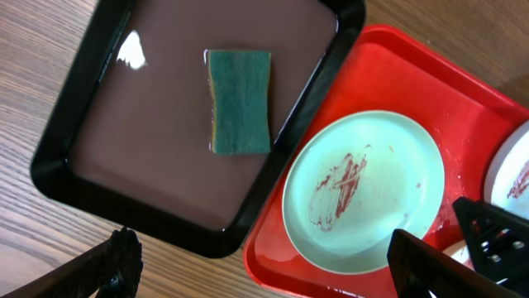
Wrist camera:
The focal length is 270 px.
The breadth of the green sponge is about 4.6 cm.
The wet red tray is at a depth of 27.8 cm.
From one end to the other, the green sponge is roughly 8.8 cm.
